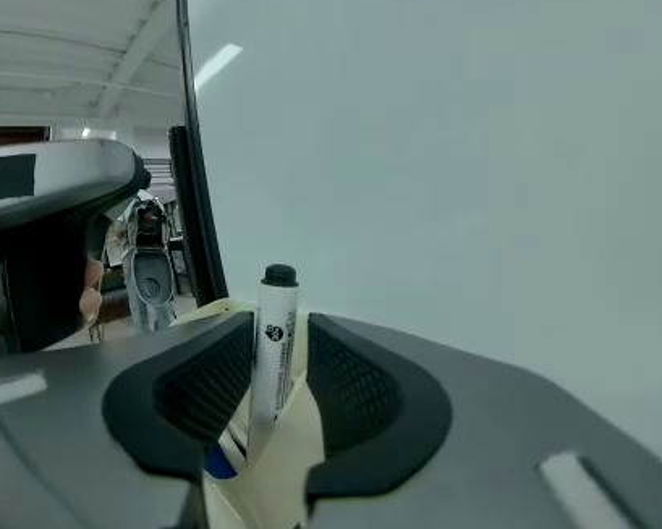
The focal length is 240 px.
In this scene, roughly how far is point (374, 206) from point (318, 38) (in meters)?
0.095

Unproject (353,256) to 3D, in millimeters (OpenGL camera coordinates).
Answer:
(12, 4, -129)

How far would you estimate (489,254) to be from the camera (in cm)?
9.9

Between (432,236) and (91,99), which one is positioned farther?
(91,99)

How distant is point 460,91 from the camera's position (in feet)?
0.265

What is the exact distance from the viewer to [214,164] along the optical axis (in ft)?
0.520

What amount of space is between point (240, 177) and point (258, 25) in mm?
106

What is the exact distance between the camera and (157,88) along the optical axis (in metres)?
1.761

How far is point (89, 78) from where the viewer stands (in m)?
1.154

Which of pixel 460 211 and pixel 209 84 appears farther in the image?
pixel 209 84

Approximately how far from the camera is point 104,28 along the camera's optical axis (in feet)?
2.459

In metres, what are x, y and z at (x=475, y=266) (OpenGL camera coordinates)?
(0.062, -0.003, -0.103)

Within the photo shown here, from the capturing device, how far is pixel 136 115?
197.8 cm

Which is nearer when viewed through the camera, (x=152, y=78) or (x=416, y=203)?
(x=416, y=203)

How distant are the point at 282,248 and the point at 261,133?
0.243 feet

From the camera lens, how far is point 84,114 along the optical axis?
1517 mm

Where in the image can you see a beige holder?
(285,482)
